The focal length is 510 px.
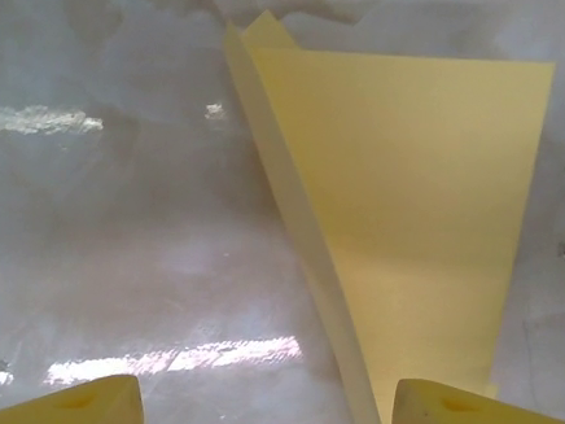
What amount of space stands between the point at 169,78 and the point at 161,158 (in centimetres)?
2.1

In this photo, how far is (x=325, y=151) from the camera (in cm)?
14.1

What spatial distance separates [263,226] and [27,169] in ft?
0.21

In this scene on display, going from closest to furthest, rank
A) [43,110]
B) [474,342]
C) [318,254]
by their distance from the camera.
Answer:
[43,110], [318,254], [474,342]

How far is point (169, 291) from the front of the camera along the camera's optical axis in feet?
0.47

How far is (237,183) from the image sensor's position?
0.460ft

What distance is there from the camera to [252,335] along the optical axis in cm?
15.0

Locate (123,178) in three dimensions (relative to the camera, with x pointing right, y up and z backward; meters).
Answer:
(-0.042, 0.009, -0.132)

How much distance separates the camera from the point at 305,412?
16.0 centimetres

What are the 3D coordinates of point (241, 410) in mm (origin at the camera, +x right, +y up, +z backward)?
(-12, -61, -155)

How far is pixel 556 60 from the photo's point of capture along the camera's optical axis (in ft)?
0.51

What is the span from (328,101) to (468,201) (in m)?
0.05

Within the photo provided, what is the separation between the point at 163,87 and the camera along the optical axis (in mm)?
130

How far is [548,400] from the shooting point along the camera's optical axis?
0.18m

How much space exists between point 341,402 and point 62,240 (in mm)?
98

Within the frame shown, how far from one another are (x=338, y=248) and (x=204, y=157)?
0.05 meters

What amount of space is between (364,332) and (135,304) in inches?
2.74

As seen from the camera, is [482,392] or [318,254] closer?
[318,254]

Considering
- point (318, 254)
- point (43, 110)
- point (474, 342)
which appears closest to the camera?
point (43, 110)

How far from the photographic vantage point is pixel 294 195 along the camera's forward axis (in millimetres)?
144

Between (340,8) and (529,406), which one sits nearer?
(340,8)

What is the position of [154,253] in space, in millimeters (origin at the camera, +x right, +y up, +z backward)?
(-35, -11, -138)

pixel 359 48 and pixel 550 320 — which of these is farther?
pixel 550 320
